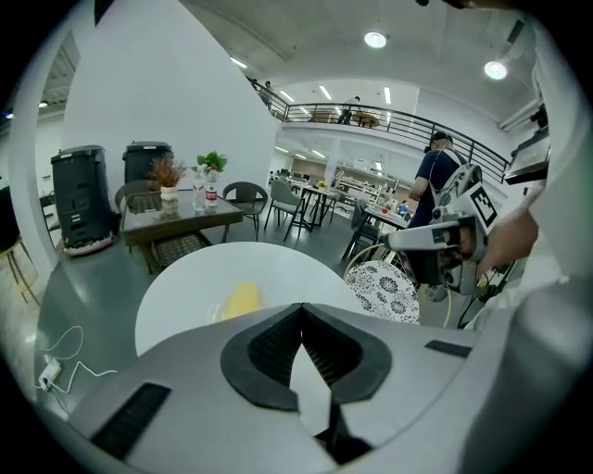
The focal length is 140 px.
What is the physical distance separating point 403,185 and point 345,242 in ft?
11.91

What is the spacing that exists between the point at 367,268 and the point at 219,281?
690mm

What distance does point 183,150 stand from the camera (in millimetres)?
1705

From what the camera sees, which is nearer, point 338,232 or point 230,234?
point 230,234

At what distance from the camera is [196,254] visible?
1.143 ft

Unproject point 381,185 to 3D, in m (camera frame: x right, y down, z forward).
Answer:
(2.802, -1.756, 4.248)

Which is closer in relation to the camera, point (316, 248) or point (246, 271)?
point (246, 271)

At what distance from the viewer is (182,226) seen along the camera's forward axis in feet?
1.71

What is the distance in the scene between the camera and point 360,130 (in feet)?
11.51

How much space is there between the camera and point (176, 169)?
24.82 inches

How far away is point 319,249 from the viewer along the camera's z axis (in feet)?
7.00

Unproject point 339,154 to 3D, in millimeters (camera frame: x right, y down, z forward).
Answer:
(1410, -2916, 4412)

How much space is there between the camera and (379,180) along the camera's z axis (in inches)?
166.83

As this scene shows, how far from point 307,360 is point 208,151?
3.07 metres

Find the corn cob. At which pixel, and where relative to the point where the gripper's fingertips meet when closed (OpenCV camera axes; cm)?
(242, 300), offset (-11.2, 6.3, 12.2)

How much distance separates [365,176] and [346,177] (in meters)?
0.66

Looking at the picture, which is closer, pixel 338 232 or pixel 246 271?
pixel 246 271

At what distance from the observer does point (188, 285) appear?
0.838 ft
